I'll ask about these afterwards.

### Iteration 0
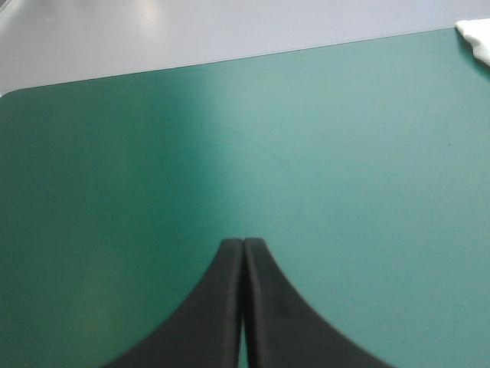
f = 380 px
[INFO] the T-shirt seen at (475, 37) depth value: 58 centimeters.
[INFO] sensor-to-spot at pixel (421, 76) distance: 54 centimeters.
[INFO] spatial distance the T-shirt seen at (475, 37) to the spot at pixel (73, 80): 64 centimeters.

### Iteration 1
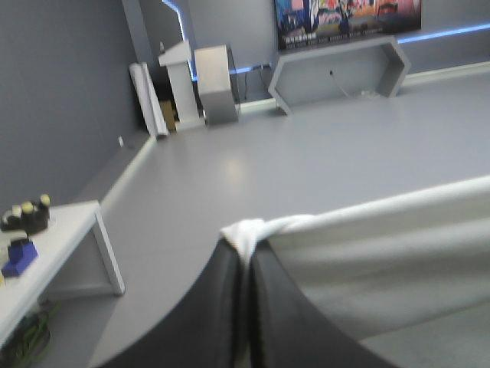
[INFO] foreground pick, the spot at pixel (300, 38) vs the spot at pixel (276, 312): The spot at pixel (276, 312).
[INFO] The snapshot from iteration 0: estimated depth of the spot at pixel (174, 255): 35 centimeters.
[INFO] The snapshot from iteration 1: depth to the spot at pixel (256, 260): 10 centimeters.
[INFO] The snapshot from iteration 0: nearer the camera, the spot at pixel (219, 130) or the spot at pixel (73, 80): The spot at pixel (219, 130).
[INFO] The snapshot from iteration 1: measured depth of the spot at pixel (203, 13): 316 centimeters.
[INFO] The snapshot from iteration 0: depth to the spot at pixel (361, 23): 68 centimeters.
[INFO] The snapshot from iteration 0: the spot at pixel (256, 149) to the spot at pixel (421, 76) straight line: 27 centimeters.
